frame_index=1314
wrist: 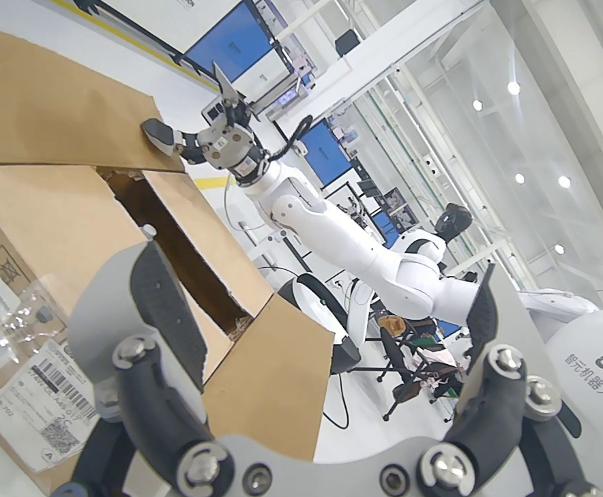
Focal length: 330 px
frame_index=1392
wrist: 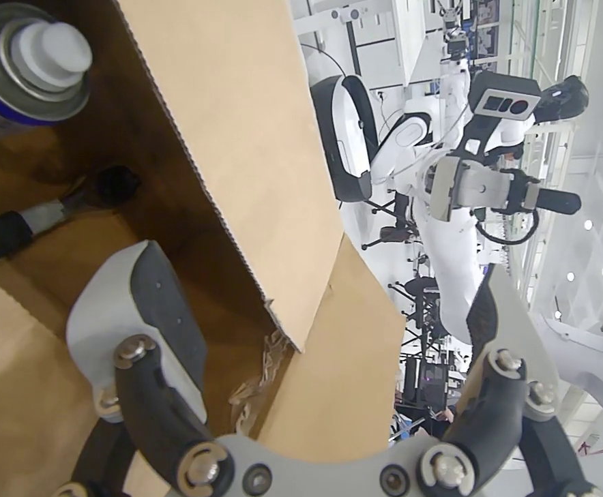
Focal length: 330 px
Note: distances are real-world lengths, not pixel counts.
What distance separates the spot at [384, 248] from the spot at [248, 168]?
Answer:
Just about 4.02 m.
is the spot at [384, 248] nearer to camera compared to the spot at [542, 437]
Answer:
no
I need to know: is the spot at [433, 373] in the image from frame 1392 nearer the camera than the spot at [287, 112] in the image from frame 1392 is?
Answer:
no
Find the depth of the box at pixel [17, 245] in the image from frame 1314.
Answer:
About 0.23 m.
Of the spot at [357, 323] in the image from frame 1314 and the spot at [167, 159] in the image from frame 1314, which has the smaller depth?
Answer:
The spot at [167, 159] in the image from frame 1314 is closer.
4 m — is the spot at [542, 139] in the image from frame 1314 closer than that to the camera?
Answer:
no
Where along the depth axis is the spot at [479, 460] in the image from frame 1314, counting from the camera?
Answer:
About 0.06 m.
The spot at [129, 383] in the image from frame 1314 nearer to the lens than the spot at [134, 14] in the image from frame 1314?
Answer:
yes
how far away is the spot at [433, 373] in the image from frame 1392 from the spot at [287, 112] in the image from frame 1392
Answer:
They're about 4.67 m apart.
